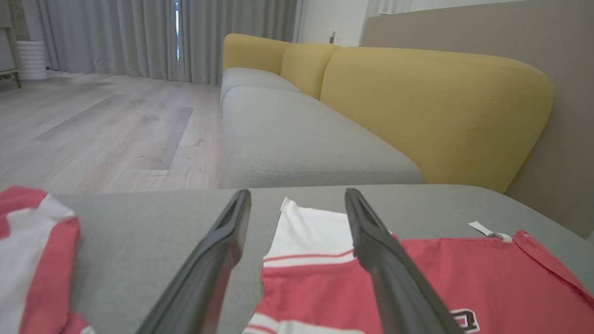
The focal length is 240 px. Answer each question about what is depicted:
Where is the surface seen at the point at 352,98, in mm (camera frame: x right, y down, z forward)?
(286, -349, 1235)

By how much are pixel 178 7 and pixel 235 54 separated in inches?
45.39

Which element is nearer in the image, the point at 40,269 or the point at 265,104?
the point at 40,269

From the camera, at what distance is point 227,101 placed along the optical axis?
48.89 inches

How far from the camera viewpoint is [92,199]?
0.324 meters

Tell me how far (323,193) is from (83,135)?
5.151 feet

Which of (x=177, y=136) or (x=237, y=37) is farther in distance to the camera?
(x=237, y=37)

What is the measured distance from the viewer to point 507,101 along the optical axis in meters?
0.615

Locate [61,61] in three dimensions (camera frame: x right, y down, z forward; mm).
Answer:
(-2816, -1274, 2736)

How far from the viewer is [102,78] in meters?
2.715

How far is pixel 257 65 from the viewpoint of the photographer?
8.552 feet

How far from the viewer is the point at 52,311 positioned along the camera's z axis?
0.515ft

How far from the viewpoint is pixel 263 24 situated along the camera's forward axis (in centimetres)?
322.5

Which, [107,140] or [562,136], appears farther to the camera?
[107,140]

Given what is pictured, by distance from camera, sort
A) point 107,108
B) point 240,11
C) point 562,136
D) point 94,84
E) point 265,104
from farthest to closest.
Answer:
point 240,11 → point 94,84 → point 107,108 → point 265,104 → point 562,136

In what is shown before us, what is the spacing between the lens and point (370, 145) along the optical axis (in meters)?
0.763

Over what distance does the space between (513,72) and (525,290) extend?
1.992 ft

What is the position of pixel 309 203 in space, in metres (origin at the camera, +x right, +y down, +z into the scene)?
(0.020, 0.059, 0.378)

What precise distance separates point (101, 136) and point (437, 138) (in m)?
1.685

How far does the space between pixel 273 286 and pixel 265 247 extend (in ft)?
0.191

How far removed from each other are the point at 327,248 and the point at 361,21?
1909 mm

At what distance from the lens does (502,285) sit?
0.263 metres

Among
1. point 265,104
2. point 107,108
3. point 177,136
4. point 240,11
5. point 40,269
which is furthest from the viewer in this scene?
point 240,11
